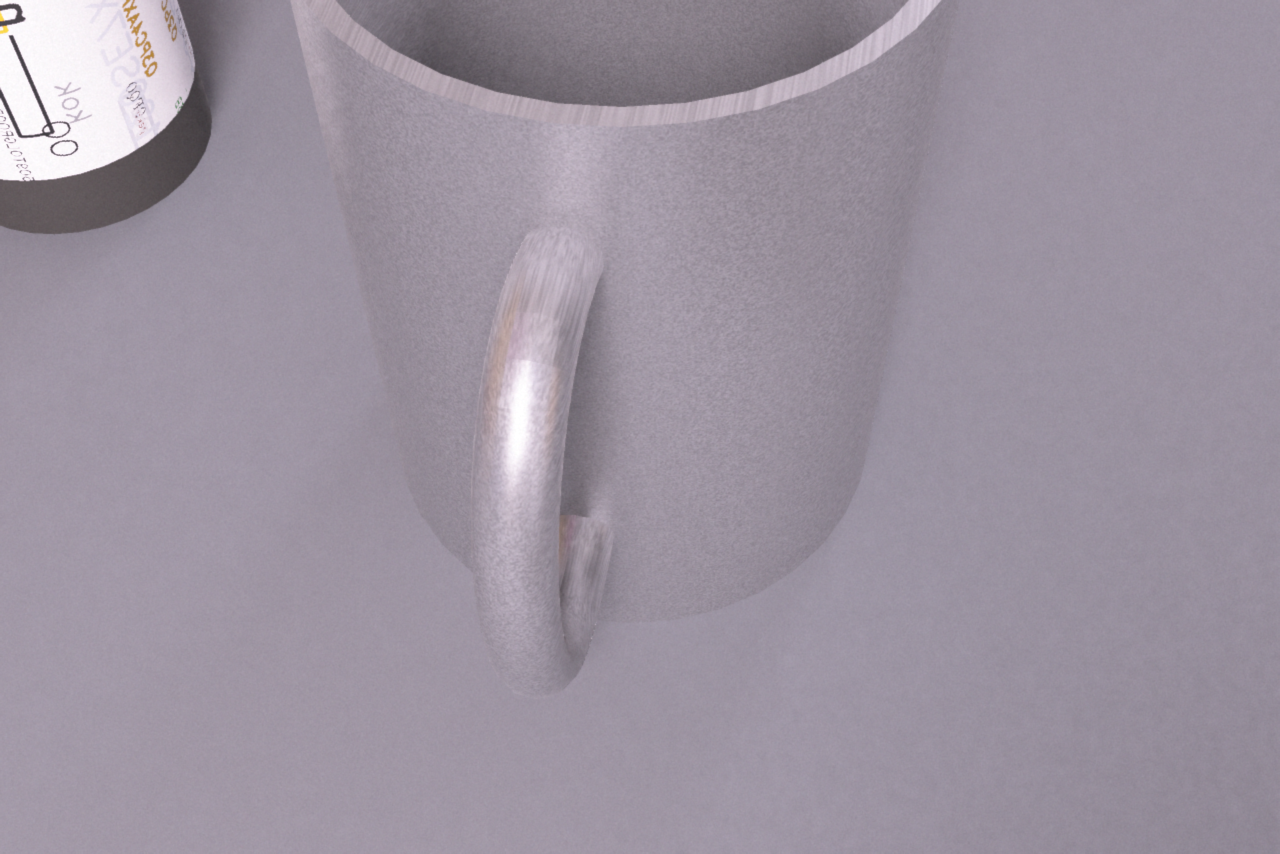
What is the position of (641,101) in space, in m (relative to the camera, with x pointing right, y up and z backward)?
(0.000, 0.056, -0.266)

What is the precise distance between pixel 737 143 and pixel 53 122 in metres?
0.17

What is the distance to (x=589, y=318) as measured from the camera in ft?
0.61

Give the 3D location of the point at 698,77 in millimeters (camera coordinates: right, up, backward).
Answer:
(10, 59, -260)

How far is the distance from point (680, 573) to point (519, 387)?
0.08 meters

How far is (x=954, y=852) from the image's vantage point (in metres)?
0.23

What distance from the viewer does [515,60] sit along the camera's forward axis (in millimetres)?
253

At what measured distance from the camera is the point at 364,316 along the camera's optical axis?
289 mm

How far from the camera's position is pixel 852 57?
167 mm

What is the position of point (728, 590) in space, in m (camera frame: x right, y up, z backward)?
(0.014, -0.026, -0.249)

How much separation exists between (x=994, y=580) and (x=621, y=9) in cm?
11.2

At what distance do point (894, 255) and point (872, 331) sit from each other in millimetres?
14

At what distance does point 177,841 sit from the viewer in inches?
9.09

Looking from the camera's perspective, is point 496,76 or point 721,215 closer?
point 721,215

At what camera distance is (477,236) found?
18.1 centimetres

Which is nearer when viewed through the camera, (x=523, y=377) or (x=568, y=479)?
(x=523, y=377)

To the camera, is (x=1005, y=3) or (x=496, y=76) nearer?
(x=496, y=76)

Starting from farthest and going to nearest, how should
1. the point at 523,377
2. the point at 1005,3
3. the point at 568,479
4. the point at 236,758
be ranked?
the point at 1005,3 > the point at 236,758 > the point at 568,479 > the point at 523,377

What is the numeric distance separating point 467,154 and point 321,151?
15.4 cm

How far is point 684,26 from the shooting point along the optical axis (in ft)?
0.83

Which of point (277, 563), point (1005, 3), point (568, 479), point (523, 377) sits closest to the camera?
point (523, 377)

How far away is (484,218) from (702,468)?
0.06m

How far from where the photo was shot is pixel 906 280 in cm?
29.3
